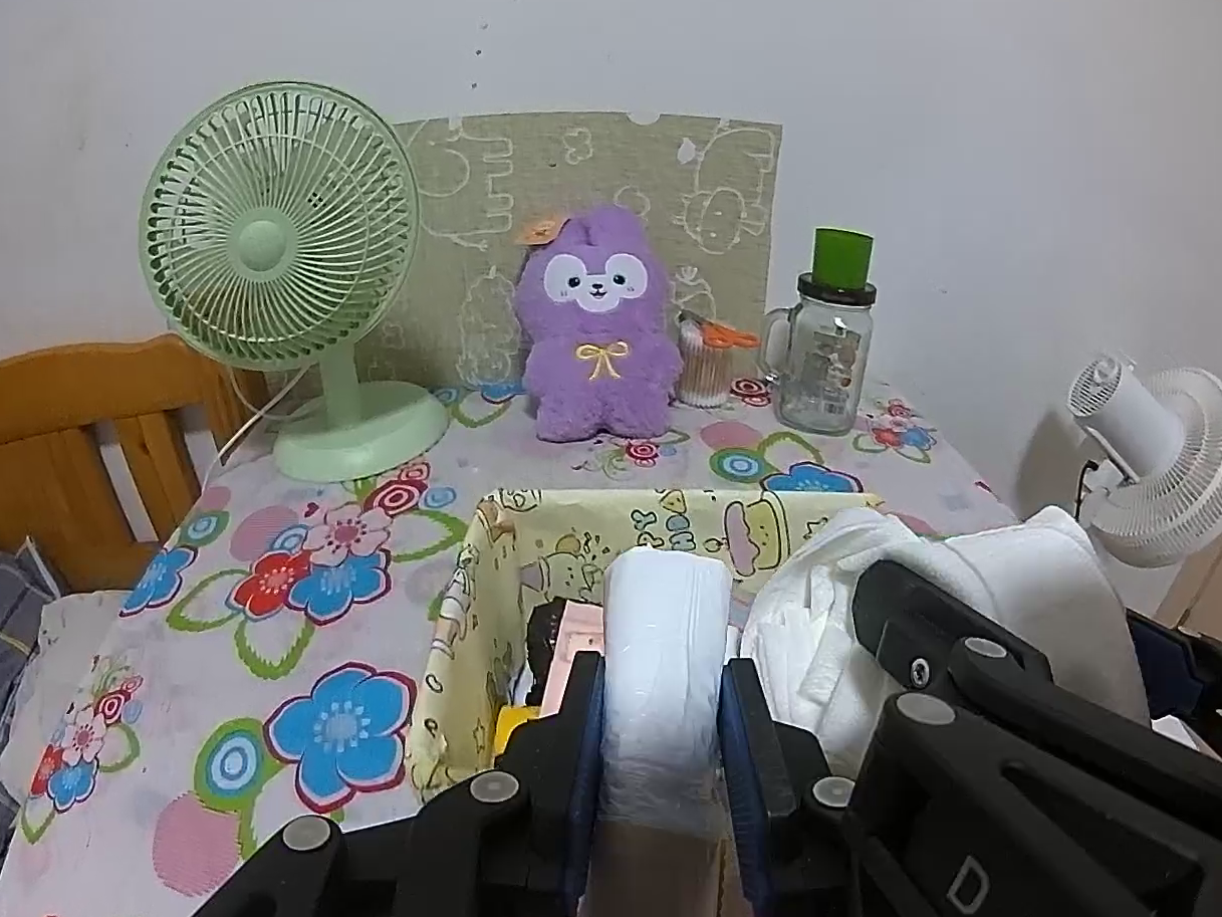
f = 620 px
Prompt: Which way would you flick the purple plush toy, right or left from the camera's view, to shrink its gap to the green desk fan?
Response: Left.

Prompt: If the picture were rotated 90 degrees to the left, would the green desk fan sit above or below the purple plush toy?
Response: Below.

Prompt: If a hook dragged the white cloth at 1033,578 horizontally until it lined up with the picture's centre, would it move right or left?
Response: Left.

